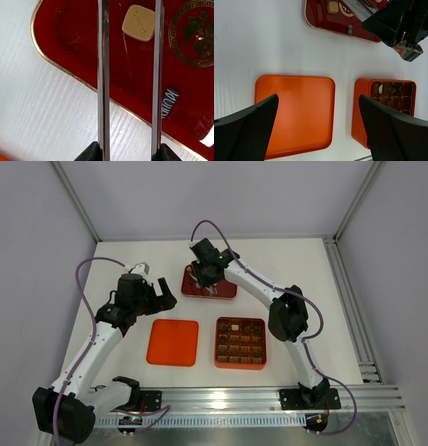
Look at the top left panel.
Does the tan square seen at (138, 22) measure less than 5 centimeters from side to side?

Yes.

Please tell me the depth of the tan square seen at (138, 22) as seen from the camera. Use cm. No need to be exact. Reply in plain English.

The depth of the tan square seen at (138, 22) is 21 centimeters.

